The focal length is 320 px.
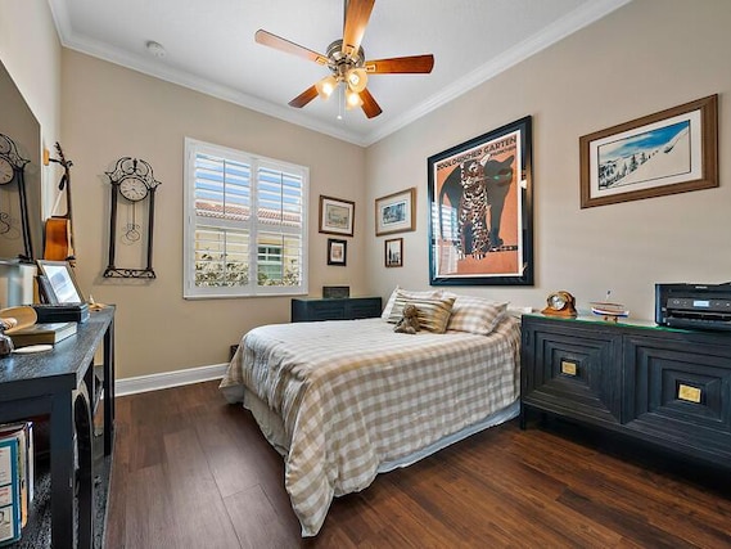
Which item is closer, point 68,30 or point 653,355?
point 653,355

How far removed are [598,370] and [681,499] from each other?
2.18ft

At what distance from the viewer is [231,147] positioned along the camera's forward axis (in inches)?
136

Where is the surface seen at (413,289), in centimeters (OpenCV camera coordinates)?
(57, 19, 387)

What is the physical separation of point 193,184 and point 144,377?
193cm

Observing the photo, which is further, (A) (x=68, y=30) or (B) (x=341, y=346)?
(A) (x=68, y=30)

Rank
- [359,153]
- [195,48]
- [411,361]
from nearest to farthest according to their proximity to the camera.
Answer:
[411,361], [195,48], [359,153]

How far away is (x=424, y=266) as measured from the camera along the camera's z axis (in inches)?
147

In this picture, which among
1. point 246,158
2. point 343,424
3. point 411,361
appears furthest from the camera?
point 246,158

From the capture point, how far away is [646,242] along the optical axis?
217cm

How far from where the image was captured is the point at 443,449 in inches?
81.1

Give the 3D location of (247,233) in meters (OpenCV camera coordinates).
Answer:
(-1.34, -0.46, 3.57)

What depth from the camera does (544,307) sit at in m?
2.66

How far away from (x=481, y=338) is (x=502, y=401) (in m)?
0.49

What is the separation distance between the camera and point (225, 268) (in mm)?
3447

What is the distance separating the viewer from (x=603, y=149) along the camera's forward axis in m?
2.36

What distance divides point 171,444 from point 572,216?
331cm

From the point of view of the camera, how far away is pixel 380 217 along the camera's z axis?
4.32m

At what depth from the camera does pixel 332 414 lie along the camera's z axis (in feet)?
5.10

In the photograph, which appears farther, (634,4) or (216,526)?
(634,4)

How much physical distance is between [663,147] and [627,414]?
1703mm

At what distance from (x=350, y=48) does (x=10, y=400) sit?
2.47 m

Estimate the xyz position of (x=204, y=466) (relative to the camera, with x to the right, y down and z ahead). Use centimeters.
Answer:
(-93, 110, 182)
